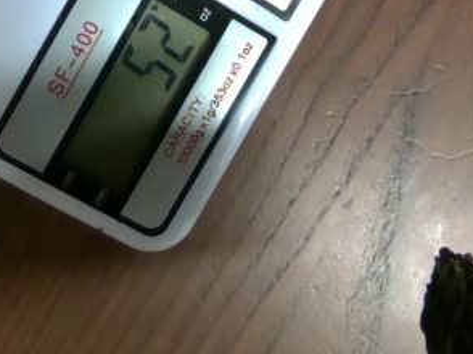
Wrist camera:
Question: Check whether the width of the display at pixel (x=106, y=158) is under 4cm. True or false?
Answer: true

